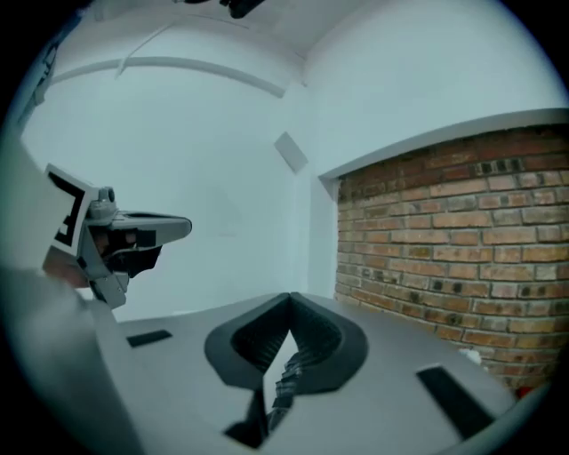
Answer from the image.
### Does the camera see the point at column 292, row 204 from a shorter distance than the point at column 395, row 144? Return a boolean.
False

### Does the camera see the point at column 332, row 187 from a shorter distance than the point at column 193, row 132? Return a boolean.
False

### How far away from the viewer does the point at column 252, row 188 sit in m?
Depth: 0.694 m.

